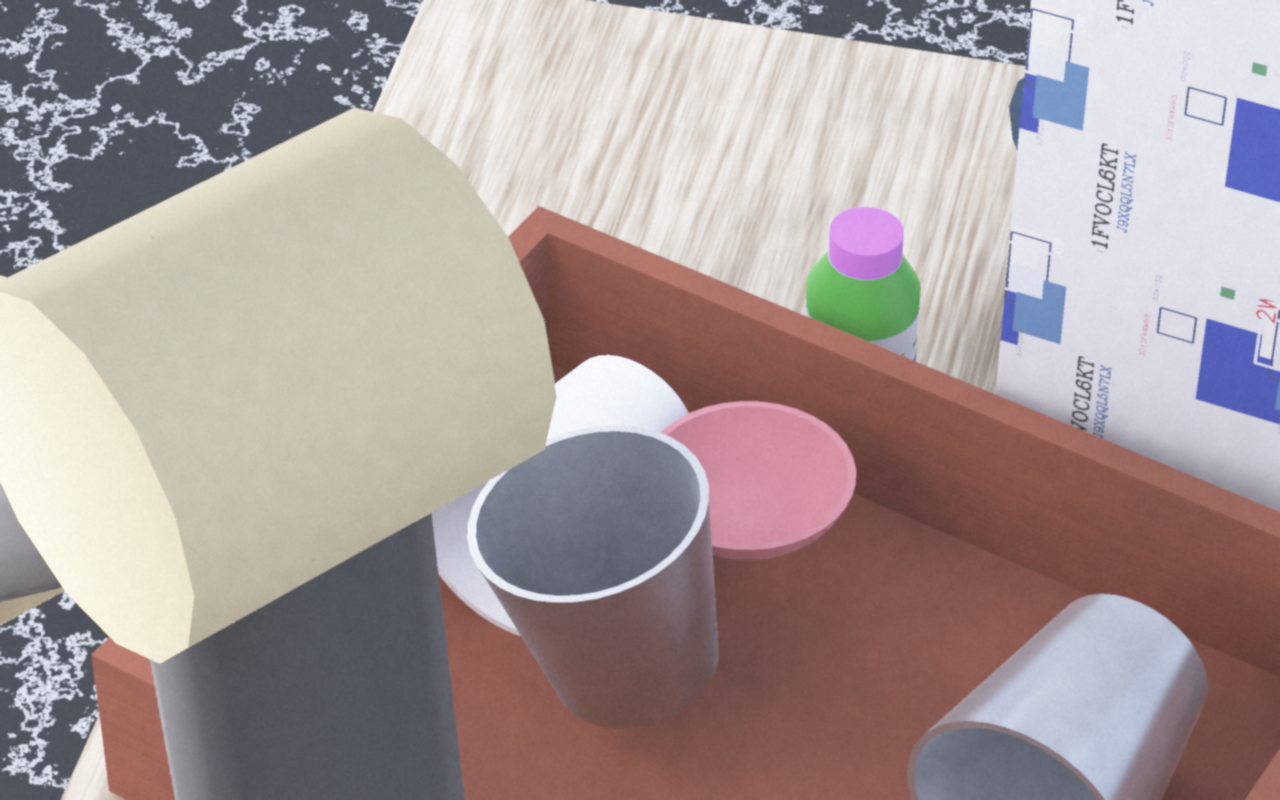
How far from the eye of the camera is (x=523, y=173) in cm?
178.2

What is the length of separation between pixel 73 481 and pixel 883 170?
3.103 ft

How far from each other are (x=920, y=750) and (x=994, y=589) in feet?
0.506

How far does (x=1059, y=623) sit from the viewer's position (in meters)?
1.479

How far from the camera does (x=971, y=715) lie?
4.693 ft

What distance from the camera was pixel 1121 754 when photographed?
4.681ft

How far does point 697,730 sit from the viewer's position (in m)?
1.535

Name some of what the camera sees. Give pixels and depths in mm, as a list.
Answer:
- cup (597, 542): 1512 mm

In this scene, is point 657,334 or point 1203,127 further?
point 657,334

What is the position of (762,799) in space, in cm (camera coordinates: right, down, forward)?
(4.6, 15.1, 151.0)

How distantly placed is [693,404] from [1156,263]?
0.233m

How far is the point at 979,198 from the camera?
1.772 meters

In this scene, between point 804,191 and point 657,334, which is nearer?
point 657,334

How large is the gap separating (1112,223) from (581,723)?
0.278 metres

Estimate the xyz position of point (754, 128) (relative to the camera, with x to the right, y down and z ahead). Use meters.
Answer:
(0.052, -0.122, 1.806)

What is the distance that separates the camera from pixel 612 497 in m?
1.501

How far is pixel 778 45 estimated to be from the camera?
6.071 ft

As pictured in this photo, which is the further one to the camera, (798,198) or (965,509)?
(798,198)
